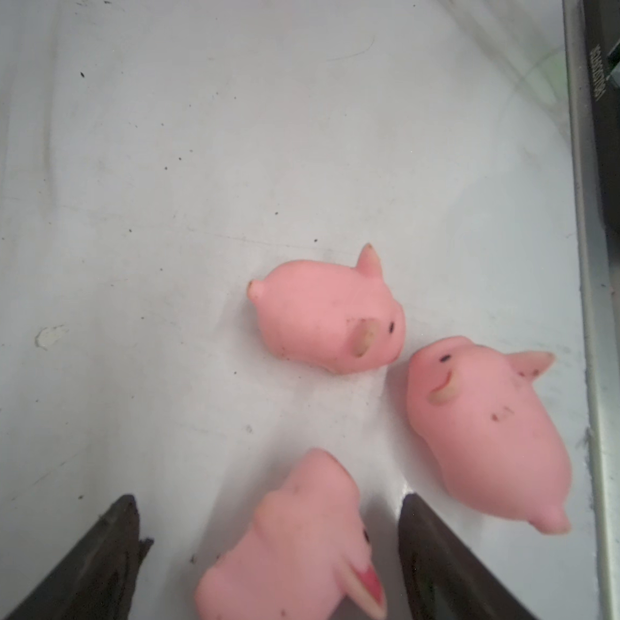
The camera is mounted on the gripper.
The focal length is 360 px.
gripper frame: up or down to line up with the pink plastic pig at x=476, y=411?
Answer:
up
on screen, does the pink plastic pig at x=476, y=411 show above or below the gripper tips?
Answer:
above
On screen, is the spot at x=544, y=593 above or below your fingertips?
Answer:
below
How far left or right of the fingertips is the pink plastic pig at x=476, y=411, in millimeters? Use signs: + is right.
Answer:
53
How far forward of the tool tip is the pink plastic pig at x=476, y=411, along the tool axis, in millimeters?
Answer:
9
